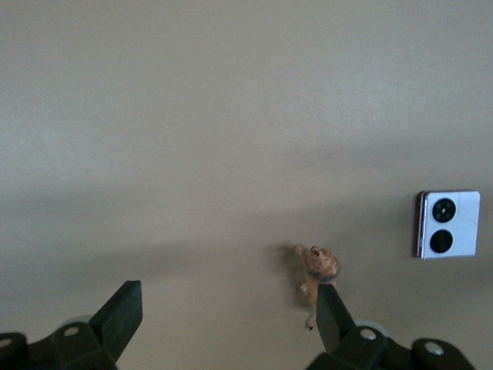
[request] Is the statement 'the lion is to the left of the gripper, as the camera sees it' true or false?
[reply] False
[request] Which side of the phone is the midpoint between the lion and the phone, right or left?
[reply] Left
